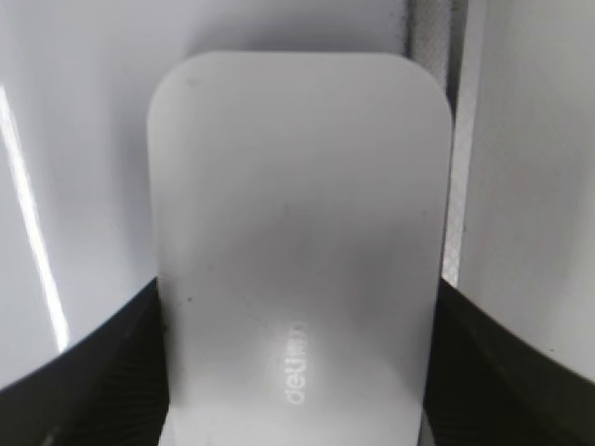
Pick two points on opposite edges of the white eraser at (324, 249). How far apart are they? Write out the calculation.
Actual size ~ 6.1 cm
Edge pixels: (158, 249), (440, 249)
Apparent size = 440 - 158 = 282 px
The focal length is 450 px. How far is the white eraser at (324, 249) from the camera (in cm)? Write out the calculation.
Depth = focal length * actual size / apparent size = 450 * 6.1 / 282 = 9.7 cm
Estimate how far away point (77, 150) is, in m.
0.132
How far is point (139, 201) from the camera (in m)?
0.138
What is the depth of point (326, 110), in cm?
9.0
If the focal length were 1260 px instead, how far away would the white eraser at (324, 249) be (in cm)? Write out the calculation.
Depth = focal length * actual size / apparent size = 1260 * 6.1 / 282 = 27.3 cm
